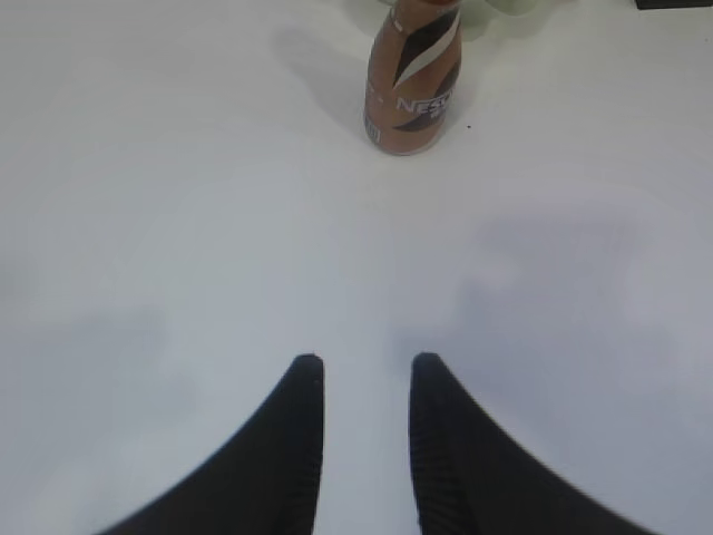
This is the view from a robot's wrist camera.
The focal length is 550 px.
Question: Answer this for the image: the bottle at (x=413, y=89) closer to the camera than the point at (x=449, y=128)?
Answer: Yes

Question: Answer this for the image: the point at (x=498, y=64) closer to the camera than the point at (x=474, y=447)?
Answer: No

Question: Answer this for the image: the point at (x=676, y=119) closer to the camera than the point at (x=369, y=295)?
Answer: No

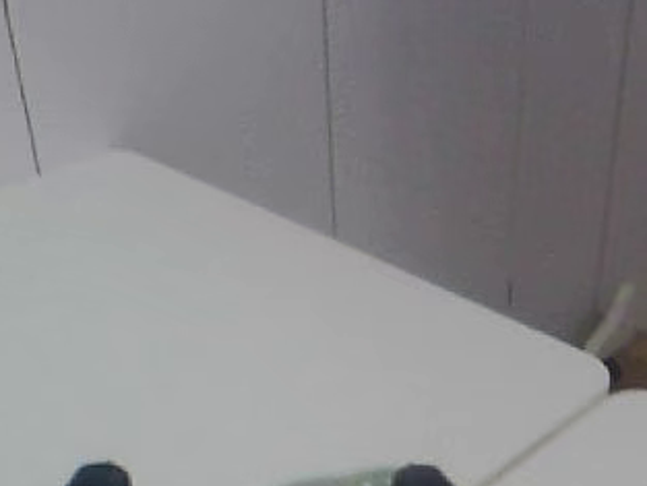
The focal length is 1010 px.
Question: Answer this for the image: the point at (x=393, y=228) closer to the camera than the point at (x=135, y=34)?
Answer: No

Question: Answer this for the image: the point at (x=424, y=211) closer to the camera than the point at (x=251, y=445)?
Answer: No

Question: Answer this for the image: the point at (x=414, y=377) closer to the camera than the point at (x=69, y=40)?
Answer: Yes

